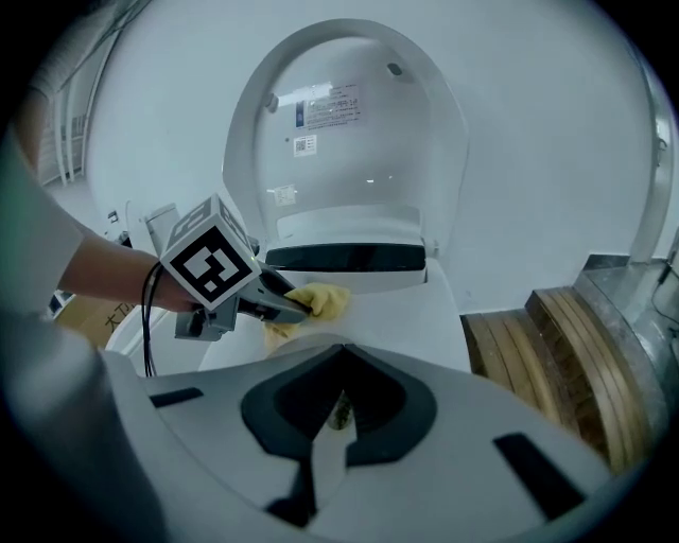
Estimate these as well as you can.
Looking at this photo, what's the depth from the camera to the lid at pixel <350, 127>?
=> Approximately 238 mm.
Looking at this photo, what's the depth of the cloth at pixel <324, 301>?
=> Approximately 223 mm.
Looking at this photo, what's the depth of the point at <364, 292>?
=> Approximately 250 mm.
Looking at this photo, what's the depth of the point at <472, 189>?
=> Approximately 345 mm.
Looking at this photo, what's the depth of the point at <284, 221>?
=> Approximately 339 mm.
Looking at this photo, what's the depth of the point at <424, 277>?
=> Approximately 234 mm.
